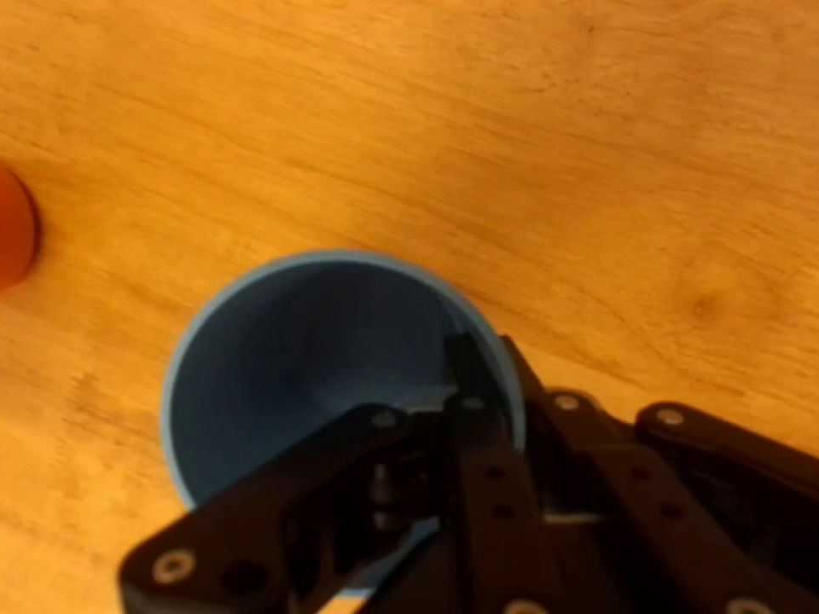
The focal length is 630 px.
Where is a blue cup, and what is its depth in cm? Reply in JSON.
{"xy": [311, 342], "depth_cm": 21.2}
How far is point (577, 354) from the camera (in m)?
0.210
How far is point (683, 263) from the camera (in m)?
0.197
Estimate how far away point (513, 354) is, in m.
0.153
